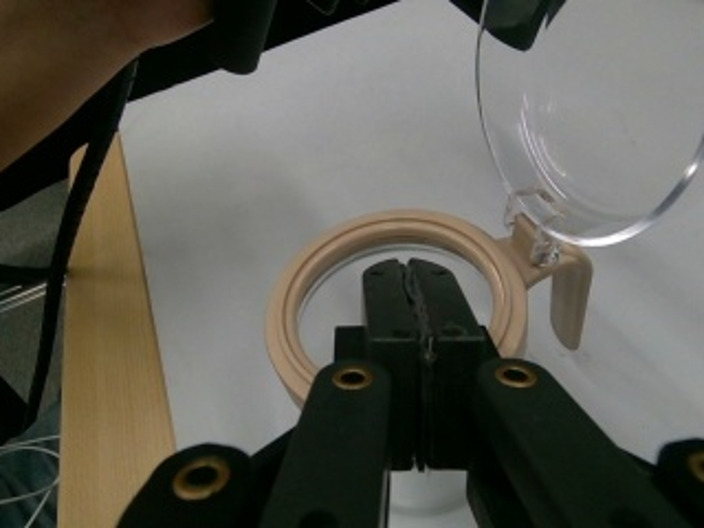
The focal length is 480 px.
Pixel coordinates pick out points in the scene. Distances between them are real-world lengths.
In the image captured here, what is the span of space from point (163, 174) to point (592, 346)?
0.327 m

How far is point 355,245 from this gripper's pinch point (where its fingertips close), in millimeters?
56

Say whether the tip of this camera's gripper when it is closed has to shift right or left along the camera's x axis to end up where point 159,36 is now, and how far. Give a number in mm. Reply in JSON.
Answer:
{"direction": "left", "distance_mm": 92}

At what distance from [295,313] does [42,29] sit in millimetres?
153

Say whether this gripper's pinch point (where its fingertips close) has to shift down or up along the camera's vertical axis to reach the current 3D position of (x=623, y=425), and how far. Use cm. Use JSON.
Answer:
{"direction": "down", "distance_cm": 5.9}

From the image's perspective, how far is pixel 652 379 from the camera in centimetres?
20.5

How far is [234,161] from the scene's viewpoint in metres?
0.375

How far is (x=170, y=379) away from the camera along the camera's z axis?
0.253 metres

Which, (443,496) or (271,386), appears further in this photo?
(271,386)

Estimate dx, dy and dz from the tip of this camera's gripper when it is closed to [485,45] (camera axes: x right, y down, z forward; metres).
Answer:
(0.031, -0.078, 0.038)

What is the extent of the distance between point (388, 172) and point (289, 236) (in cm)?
8.3

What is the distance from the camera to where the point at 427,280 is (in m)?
0.098

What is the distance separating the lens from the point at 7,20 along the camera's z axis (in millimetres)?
181

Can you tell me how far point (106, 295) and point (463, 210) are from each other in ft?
0.783

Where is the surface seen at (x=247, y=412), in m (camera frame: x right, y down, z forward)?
(-0.051, 0.073, 0.234)

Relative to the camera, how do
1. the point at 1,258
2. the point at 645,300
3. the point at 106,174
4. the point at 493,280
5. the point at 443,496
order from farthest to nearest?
1. the point at 1,258
2. the point at 106,174
3. the point at 645,300
4. the point at 443,496
5. the point at 493,280

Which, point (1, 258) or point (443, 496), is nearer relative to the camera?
point (443, 496)

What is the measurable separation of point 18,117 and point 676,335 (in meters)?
0.304

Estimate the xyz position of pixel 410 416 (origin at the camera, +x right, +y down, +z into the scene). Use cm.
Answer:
(1.0, 2.5, 7.9)

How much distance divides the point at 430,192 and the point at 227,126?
20.0 cm

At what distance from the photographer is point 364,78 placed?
1.380ft

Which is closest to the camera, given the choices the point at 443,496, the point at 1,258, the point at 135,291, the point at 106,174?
the point at 443,496

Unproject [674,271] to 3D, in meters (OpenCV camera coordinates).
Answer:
(0.163, 0.004, 0.237)

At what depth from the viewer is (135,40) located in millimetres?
202

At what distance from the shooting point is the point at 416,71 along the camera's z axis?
41.1 centimetres

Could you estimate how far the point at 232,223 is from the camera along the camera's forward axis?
0.329 meters

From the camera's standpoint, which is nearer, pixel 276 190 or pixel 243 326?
pixel 243 326
